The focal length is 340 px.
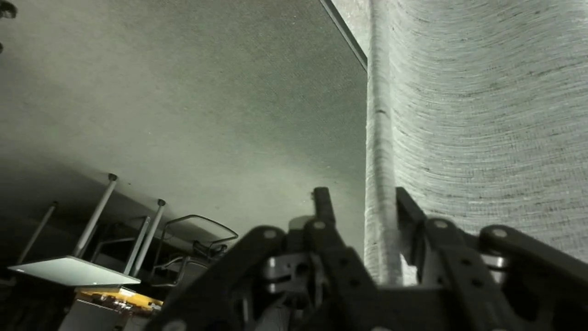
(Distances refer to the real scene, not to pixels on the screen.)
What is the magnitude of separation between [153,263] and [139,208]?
789 mm

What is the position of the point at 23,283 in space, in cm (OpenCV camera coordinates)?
(-315.0, 136.2, 390.9)

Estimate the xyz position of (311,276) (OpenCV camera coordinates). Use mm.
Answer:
(6, 39, 118)

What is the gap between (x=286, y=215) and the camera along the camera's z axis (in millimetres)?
2988

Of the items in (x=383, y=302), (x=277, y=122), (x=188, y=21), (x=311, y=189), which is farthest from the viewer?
(x=311, y=189)

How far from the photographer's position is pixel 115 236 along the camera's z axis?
374.0cm

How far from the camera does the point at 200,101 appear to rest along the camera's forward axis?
1.957 m

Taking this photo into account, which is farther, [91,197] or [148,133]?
[91,197]

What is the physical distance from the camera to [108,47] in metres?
1.736

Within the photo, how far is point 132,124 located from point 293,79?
1.247m

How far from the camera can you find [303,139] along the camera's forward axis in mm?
2077

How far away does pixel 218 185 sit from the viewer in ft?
9.053

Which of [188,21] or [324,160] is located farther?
[324,160]

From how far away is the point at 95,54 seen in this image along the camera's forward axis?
179.6 cm

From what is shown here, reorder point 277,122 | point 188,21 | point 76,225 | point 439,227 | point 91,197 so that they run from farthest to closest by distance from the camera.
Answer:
point 76,225 → point 91,197 → point 277,122 → point 188,21 → point 439,227

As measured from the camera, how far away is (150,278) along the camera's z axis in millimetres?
3623

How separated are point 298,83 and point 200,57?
50.4 cm

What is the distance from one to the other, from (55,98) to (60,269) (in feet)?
4.652

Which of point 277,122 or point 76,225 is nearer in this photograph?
point 277,122

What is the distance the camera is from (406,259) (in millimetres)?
141

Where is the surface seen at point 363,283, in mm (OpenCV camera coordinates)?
(18, 31, 89)

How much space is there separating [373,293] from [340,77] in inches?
63.68

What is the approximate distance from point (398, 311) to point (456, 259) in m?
0.027
